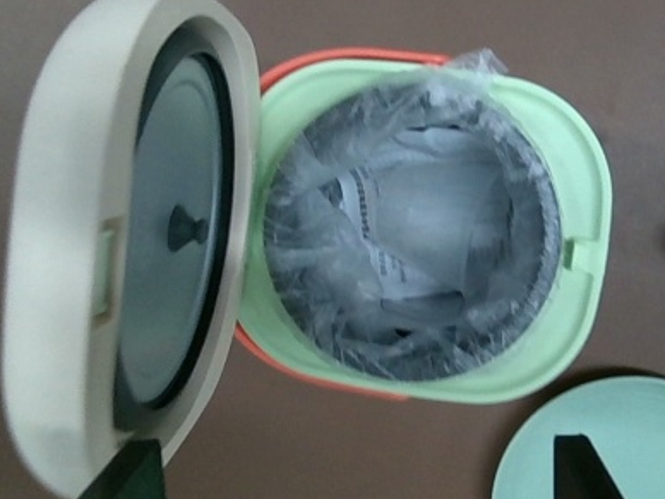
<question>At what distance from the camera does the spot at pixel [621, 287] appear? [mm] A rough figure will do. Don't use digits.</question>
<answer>Four hundred fifty-three millimetres</answer>
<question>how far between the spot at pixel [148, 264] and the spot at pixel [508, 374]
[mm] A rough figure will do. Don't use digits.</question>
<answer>One hundred eighty millimetres</answer>
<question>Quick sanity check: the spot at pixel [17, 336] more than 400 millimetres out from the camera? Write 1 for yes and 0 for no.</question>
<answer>0</answer>
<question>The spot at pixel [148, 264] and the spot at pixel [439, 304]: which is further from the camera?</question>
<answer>The spot at pixel [439, 304]</answer>
